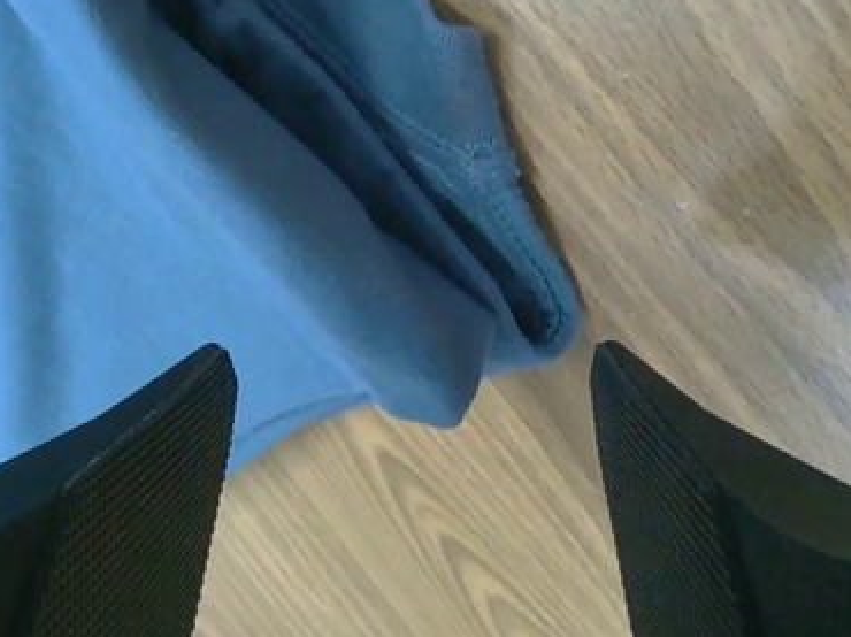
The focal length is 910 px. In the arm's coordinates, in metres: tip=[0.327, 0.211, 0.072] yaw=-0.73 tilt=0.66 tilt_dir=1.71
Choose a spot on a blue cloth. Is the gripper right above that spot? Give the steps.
Blue cloth: pixel (106, 111)
Where the gripper would land: (541, 244)
Error right in the picture ~ -0.067 m
Error up in the picture ~ 0.031 m
Picture right, in the arm's axes = (cos(yaw), sin(yaw)) = (cos(-0.73), sin(-0.73)) = (0.745, -0.667)
Picture up, in the arm's axes = (-sin(yaw), cos(yaw)) = (0.667, 0.745)
Move = error right * picture right + error up * picture up = -0.067 * (0.745, -0.667) + 0.031 * (0.667, 0.745) = (-0.029, 0.068) m
New position = tip + move = (0.327, 0.211) + (-0.029, 0.068) = (0.298, 0.279) m
Length of the move = sqrt((-0.029)**2 + 0.068**2) = 0.074 m
Lined up (within 0.02 m)? 0.074 >= 0.02, so no
